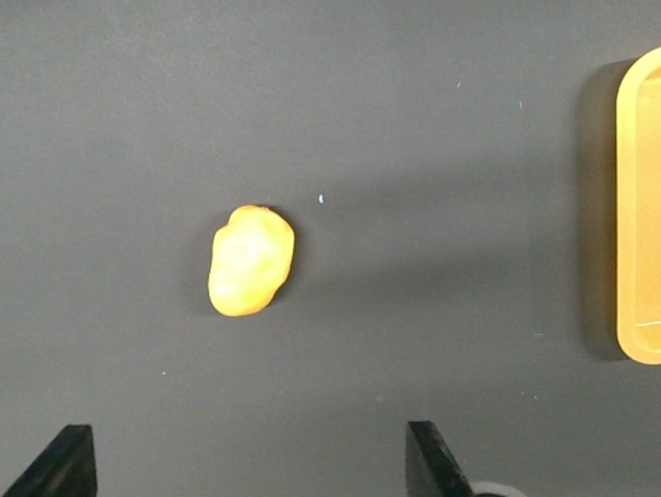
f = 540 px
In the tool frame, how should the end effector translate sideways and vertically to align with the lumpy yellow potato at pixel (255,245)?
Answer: left: 14 millimeters / up: 47 millimeters
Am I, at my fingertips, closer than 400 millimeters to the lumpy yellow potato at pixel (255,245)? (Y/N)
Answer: Y
